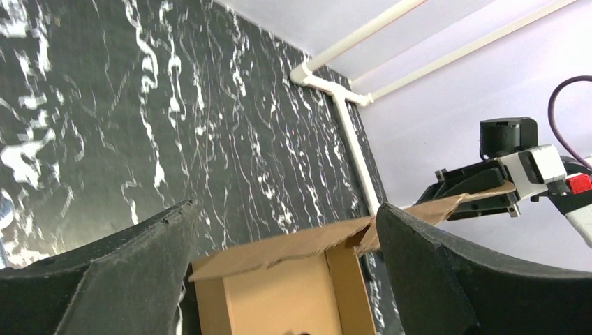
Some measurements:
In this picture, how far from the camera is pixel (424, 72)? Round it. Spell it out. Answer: thirty-five inches
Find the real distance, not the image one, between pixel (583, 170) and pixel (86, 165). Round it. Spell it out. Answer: twenty-three inches
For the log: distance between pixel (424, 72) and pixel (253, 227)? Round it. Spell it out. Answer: twenty-nine inches
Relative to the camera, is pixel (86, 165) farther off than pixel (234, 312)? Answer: no
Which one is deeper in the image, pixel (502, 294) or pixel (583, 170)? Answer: pixel (583, 170)
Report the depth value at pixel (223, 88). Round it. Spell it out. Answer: twenty inches
